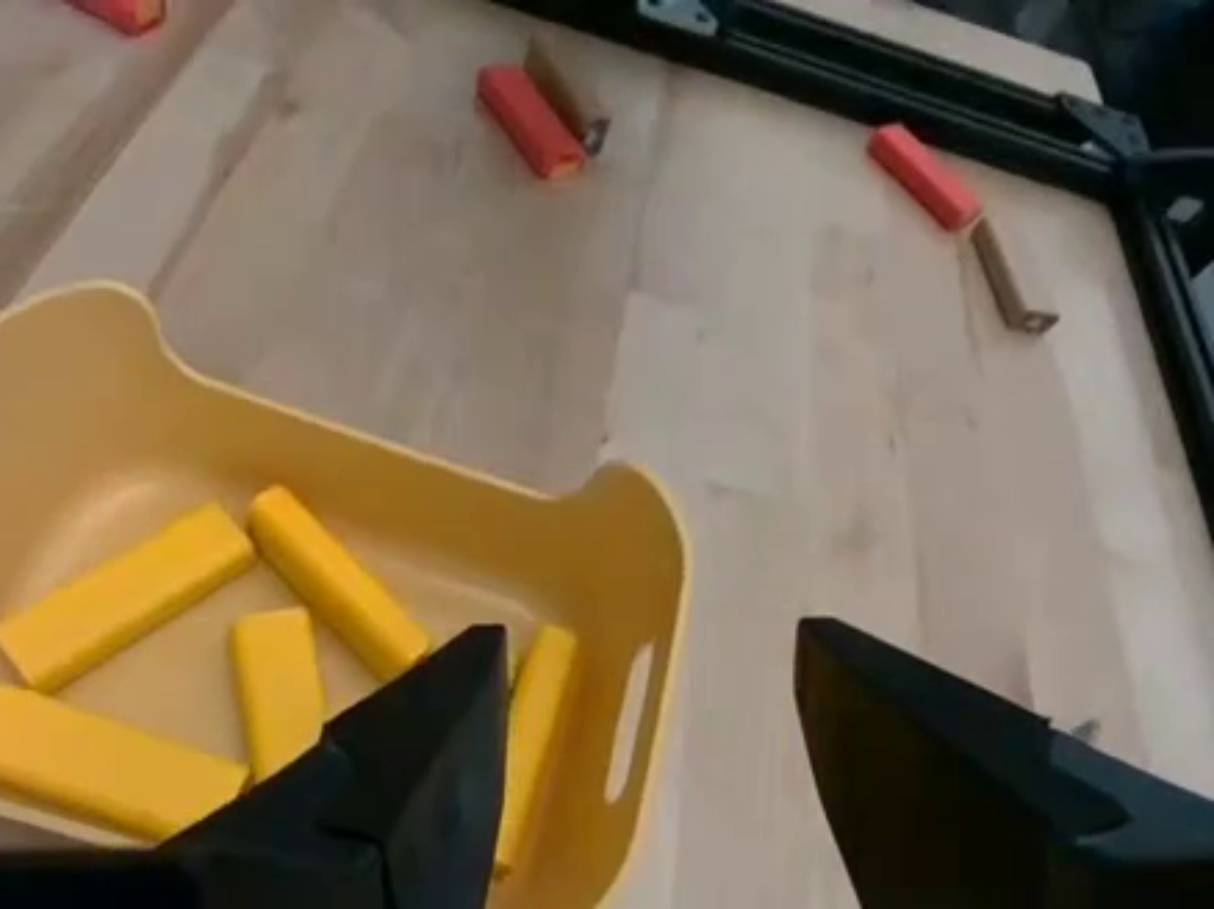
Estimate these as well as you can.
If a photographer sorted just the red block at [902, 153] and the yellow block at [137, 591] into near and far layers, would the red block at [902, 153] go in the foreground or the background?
the background

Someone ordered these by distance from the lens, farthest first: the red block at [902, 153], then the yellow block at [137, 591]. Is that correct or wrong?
correct

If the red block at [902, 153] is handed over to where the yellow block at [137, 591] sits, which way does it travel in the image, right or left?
left

